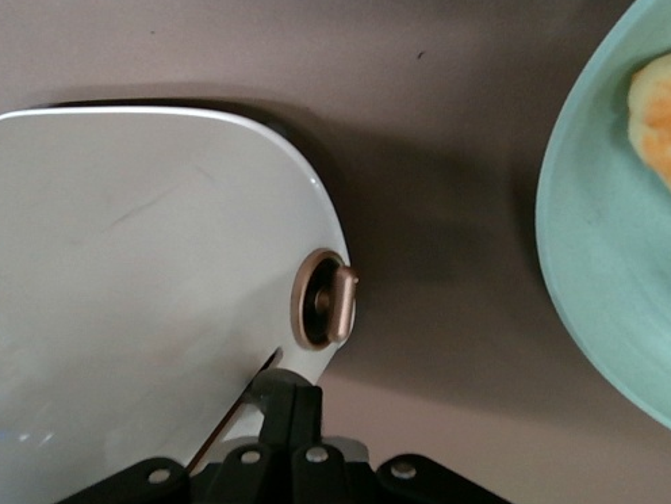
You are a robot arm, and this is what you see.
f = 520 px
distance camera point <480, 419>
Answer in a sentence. Point <480, 419> sits about 27.2 cm away.
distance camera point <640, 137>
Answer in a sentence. Point <640, 137> sits about 14.0 cm away.
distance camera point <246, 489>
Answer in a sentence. Point <246, 489> sits about 10.1 cm away.
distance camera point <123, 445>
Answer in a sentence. Point <123, 445> sits about 12.9 cm away.
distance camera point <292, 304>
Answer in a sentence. Point <292, 304> sits about 18.2 cm away.
